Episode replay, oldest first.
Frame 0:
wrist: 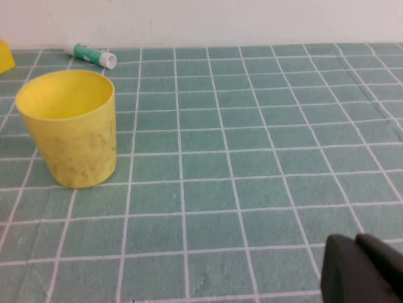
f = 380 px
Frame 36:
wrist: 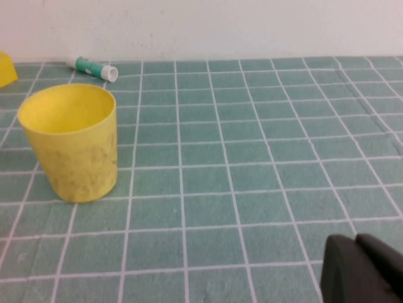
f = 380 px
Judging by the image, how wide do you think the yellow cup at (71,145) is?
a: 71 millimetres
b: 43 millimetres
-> a
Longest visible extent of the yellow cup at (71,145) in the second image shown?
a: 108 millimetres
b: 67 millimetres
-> a
